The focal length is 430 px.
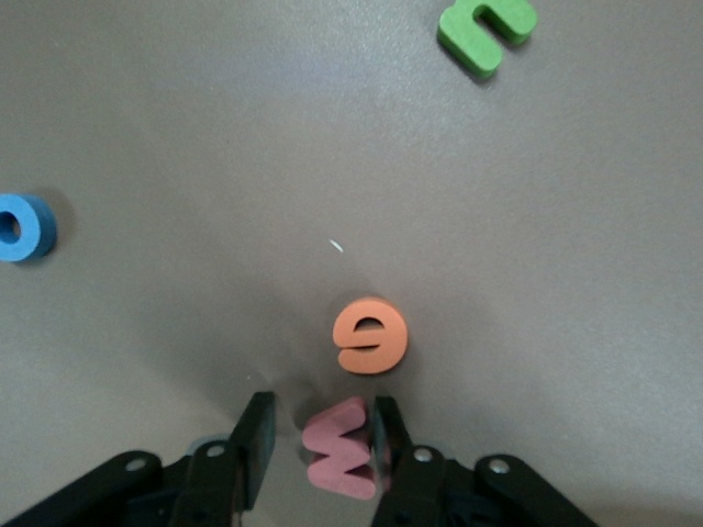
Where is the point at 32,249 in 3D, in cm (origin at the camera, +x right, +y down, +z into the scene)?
(-11.5, -0.6, 15.1)

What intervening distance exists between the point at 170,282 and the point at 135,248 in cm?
1.8

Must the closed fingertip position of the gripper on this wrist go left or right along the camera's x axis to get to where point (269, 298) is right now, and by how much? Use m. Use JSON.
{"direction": "left", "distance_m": 0.020}

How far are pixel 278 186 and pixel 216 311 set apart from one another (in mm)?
51

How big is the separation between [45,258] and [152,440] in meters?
0.080

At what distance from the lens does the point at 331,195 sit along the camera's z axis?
0.147m

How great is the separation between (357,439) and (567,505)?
7.4 centimetres

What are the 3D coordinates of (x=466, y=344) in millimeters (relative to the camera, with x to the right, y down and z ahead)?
(39, 28, 149)

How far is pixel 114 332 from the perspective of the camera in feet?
0.524

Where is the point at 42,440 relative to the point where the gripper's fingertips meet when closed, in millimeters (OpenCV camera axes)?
(-113, 10, 4)

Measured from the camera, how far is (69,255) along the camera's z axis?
0.158 meters

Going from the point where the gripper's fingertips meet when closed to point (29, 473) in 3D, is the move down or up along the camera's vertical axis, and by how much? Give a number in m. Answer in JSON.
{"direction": "down", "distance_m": 0.024}

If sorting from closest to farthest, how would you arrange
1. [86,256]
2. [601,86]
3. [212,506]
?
1. [212,506]
2. [601,86]
3. [86,256]

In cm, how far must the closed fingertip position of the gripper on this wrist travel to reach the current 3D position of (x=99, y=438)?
9.0

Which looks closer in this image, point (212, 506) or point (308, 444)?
point (212, 506)

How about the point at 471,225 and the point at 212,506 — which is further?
the point at 471,225

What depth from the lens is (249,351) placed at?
0.512ft

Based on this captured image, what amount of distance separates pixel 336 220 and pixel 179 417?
9.7 cm

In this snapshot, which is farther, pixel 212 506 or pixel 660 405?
pixel 660 405

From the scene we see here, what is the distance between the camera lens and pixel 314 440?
0.153 metres

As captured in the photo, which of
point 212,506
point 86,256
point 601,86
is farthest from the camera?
point 86,256

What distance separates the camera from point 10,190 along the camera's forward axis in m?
0.157

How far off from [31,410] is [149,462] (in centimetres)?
8.9

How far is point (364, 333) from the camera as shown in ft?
0.481

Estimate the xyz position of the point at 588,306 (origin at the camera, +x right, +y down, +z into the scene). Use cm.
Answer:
(8.0, 1.4, 14.4)

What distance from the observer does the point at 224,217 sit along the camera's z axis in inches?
5.96

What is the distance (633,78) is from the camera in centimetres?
13.5
